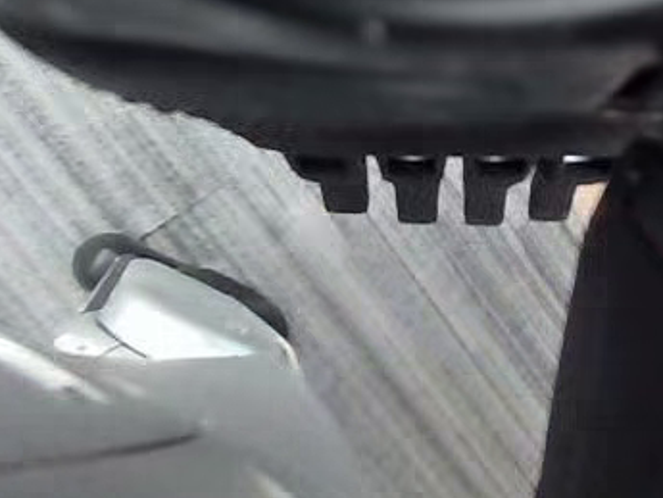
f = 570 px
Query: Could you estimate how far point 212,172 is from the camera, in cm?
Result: 60.6cm
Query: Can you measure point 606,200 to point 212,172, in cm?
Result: 56.7cm
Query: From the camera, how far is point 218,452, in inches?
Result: 6.1in
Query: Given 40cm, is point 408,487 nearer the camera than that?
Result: no
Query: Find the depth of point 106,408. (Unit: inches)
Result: 5.8in
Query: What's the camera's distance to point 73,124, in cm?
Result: 58.4cm
